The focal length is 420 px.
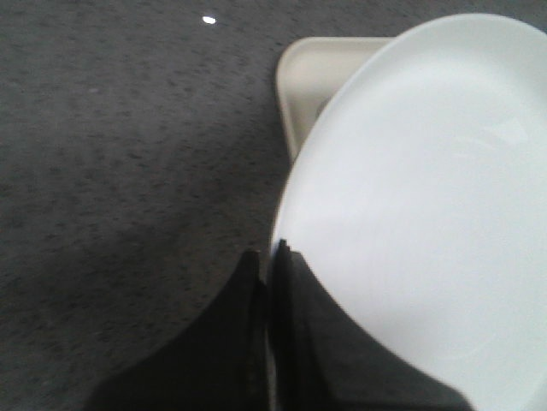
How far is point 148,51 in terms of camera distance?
0.251m

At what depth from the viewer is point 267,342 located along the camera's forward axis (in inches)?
4.03

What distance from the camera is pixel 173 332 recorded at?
215mm

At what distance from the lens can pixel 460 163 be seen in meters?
0.169

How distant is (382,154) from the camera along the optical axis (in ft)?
0.513

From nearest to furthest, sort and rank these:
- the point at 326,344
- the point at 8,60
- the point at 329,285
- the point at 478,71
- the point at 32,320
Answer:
the point at 326,344, the point at 329,285, the point at 478,71, the point at 32,320, the point at 8,60

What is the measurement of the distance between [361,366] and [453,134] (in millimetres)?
126

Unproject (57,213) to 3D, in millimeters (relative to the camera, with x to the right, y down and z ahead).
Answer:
(-108, 14, 211)

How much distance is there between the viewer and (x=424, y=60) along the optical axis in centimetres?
15.9

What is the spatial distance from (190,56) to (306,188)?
0.504ft

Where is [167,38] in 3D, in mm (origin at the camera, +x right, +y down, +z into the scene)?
(-66, -90, 258)

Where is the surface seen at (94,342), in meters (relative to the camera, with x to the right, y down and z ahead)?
(-0.086, 0.074, 0.201)

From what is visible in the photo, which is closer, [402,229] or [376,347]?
[376,347]

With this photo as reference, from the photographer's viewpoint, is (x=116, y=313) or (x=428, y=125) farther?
(x=116, y=313)

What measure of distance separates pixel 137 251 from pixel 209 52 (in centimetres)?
13.0

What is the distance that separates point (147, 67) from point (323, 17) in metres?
0.134

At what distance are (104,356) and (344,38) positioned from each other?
0.786 feet

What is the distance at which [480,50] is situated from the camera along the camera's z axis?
165 mm

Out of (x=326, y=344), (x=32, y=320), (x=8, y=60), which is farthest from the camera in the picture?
(x=8, y=60)

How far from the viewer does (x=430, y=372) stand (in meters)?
0.167

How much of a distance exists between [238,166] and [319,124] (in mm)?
112

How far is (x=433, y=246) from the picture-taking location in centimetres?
16.5

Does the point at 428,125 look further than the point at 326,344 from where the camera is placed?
Yes
